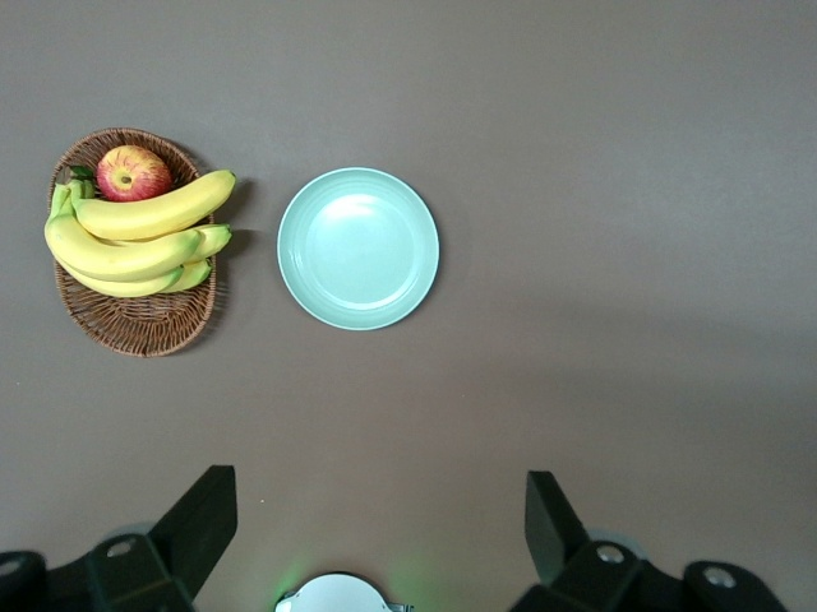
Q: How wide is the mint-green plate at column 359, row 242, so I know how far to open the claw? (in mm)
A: 198 millimetres
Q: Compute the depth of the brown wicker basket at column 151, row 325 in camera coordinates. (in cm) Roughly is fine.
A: 65 centimetres
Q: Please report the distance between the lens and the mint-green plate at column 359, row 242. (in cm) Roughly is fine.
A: 62 centimetres
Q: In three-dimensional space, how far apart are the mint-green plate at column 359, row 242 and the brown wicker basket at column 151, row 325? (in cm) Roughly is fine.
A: 30 centimetres
